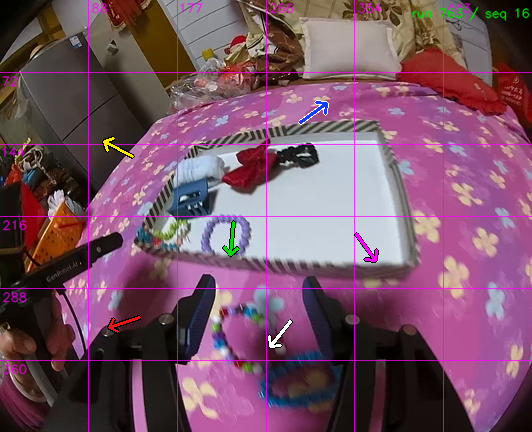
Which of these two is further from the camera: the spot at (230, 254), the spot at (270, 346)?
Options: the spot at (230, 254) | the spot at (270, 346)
the spot at (230, 254)
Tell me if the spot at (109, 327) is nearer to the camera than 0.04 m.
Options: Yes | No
No
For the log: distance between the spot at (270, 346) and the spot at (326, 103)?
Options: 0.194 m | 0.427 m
0.427 m
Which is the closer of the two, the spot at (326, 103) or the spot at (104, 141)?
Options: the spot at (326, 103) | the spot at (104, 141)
the spot at (326, 103)
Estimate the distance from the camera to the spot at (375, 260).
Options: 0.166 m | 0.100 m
0.166 m
